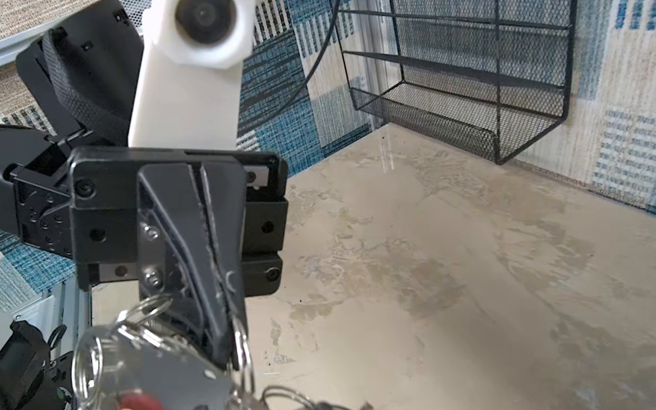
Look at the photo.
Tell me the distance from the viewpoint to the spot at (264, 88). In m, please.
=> Approx. 0.769 m
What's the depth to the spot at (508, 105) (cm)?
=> Approx. 63.6 cm
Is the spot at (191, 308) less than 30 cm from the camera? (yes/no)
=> Yes
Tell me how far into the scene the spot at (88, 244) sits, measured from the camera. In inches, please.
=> Approx. 6.0 in
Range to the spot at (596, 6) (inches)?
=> Approx. 20.2 in
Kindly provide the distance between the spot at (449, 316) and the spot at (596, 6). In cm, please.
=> Approx. 38.3 cm
